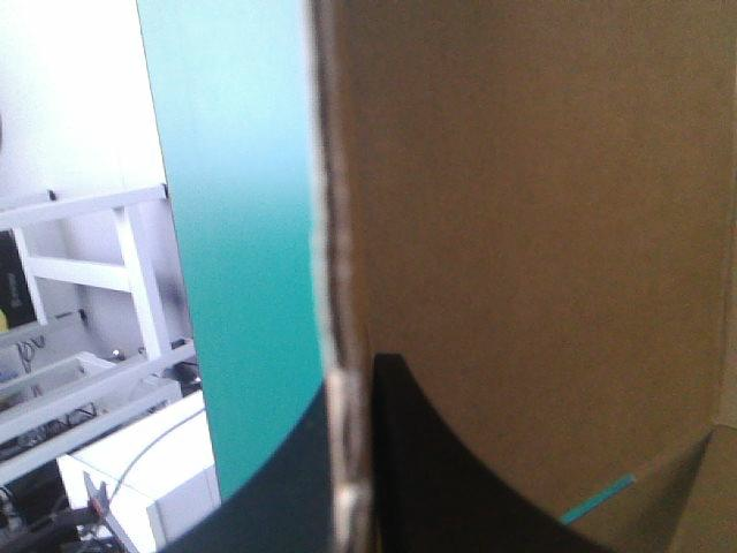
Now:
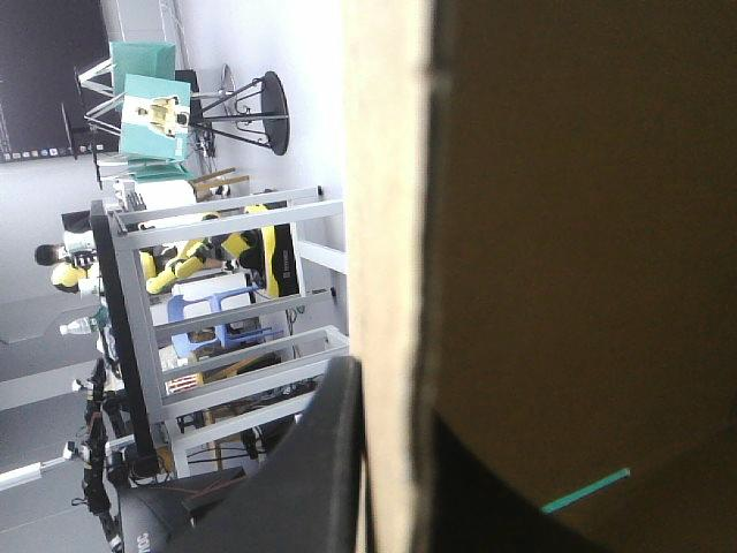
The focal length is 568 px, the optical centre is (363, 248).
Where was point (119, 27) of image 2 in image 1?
out of view
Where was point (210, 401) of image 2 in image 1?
out of view
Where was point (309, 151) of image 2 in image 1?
[45, 137]
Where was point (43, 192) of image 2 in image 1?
out of view
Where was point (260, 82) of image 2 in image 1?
out of view
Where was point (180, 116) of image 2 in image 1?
out of view
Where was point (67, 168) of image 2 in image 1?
out of view
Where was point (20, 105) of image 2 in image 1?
out of view
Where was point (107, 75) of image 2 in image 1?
out of view
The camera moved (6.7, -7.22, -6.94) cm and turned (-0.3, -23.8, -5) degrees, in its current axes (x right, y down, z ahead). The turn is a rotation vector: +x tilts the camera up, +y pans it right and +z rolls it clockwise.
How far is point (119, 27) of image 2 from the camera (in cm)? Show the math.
Same point in image 1: out of view, so can't triangulate
Estimated depth ≈ 434.7 cm
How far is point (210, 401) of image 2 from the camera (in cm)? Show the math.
Same point in image 1: out of view, so can't triangulate
Estimated depth ≈ 188.4 cm
